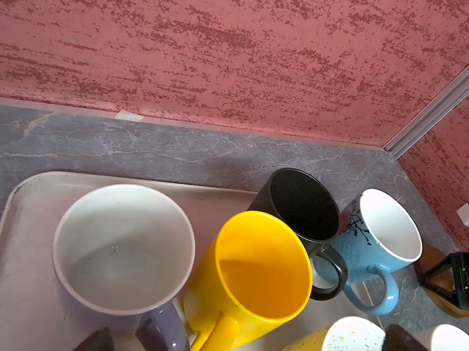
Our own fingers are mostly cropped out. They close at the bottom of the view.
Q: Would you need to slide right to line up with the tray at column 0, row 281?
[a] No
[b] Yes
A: a
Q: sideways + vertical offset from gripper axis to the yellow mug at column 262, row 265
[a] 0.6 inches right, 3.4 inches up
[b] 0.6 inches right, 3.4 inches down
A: b
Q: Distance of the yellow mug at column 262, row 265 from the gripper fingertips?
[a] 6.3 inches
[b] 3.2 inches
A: a
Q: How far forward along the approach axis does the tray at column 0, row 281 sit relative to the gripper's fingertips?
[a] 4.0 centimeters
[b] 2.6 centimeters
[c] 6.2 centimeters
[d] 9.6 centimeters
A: d
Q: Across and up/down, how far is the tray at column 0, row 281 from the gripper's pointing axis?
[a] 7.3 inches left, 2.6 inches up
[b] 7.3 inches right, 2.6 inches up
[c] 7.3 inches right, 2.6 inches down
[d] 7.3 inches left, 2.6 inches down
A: d
